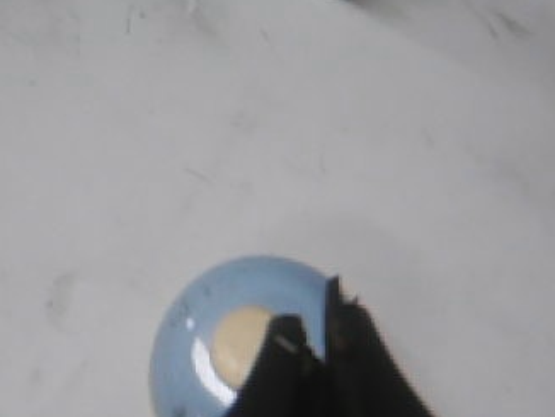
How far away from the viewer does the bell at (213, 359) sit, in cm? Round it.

20 cm

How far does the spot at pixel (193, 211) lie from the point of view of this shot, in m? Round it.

0.26 m

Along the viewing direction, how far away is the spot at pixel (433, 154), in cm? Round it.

26 cm

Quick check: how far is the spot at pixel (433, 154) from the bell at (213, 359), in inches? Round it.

4 in

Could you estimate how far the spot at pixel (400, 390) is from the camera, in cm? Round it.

9 cm

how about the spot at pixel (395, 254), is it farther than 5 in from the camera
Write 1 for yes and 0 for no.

1

